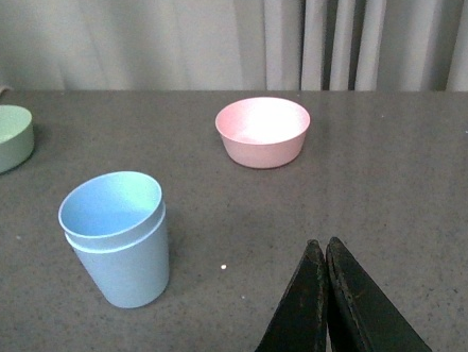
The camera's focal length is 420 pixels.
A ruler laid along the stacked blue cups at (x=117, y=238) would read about 11 cm.
